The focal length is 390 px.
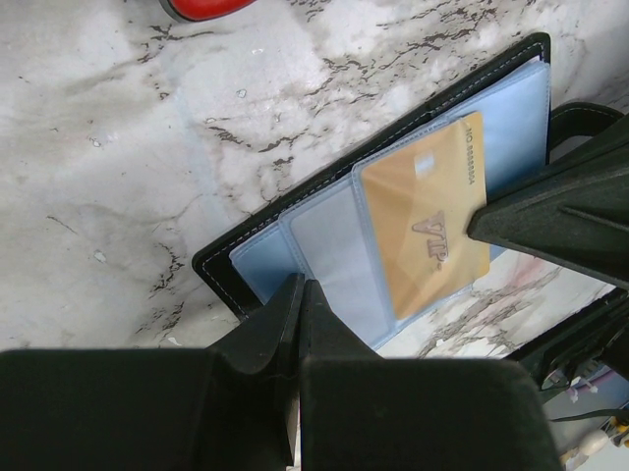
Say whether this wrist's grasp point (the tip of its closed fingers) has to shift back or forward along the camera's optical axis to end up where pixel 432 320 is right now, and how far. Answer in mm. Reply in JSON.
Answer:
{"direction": "forward", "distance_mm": 75}

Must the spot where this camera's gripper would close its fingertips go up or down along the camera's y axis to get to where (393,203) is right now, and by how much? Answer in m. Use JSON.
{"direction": "up", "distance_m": 0.033}

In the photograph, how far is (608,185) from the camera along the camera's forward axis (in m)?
0.15

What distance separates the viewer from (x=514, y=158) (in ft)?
0.54

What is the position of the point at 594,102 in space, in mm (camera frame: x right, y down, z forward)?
(136, -68, 187)

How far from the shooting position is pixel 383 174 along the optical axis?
141 mm

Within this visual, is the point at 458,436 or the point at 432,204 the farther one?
the point at 432,204

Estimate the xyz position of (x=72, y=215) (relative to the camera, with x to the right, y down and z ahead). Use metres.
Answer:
(-0.068, -0.007, 0.106)

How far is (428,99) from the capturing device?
0.462ft

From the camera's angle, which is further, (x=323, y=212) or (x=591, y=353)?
(x=591, y=353)

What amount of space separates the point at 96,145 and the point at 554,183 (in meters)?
0.16

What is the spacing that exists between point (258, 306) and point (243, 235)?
1.26 inches

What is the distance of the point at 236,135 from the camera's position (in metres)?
0.12

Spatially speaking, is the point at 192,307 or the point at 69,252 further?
the point at 192,307

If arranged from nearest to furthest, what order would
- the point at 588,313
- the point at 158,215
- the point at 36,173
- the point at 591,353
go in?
the point at 36,173 < the point at 158,215 < the point at 588,313 < the point at 591,353

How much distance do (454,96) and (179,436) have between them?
144 mm

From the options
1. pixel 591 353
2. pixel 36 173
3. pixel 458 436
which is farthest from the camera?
pixel 591 353

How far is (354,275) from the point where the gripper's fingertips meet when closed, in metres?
0.02

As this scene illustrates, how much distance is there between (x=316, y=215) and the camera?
13.9 centimetres

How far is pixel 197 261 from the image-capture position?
13.0 centimetres

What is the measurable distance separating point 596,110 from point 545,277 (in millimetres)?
124

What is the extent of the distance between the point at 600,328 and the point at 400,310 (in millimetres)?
291

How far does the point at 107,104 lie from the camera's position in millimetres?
97

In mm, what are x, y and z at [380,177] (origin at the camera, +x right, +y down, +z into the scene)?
(23, -23, 141)

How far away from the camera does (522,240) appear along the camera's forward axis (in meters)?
0.17

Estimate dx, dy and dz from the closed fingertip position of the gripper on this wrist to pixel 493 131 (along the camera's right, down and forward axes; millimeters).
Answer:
(77, -62, 4)

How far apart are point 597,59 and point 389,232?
125 millimetres
